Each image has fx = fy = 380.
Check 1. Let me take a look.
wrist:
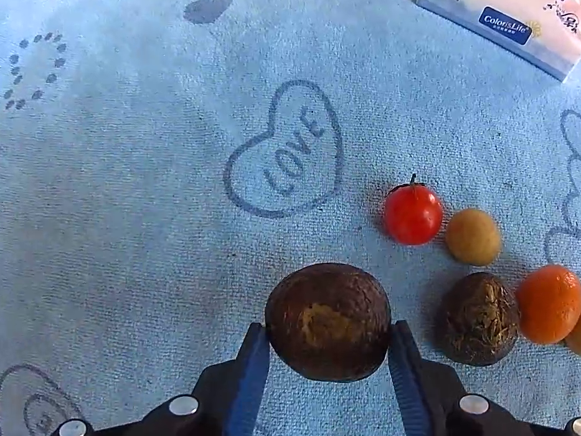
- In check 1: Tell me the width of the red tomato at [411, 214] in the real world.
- 1.1 inches.
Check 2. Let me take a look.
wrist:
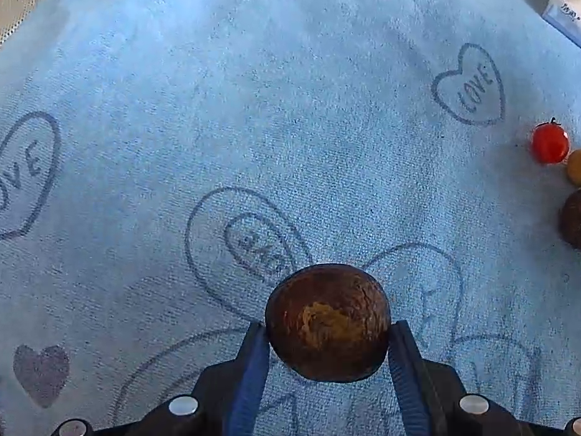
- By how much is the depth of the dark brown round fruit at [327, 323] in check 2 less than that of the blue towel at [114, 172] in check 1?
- 2.2 inches.
